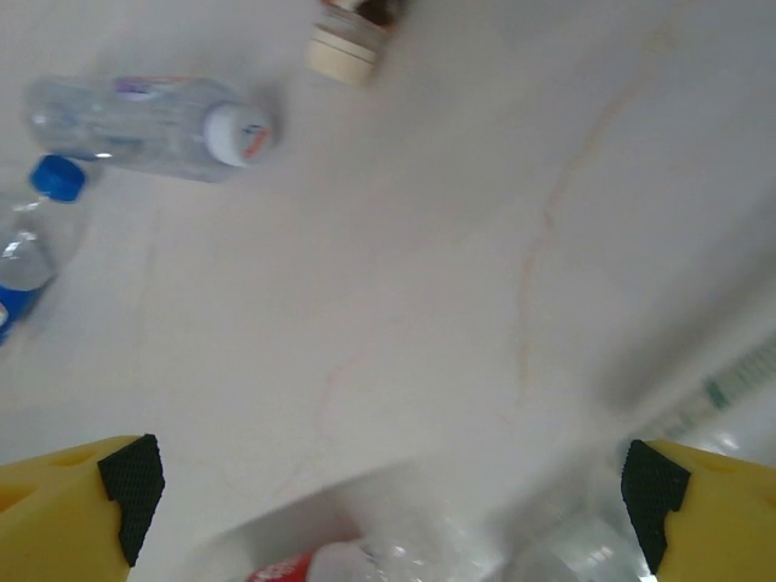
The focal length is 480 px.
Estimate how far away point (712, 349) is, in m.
0.178
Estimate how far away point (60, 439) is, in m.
0.386
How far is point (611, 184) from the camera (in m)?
0.193
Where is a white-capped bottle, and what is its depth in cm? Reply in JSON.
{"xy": [173, 126], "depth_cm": 24.5}
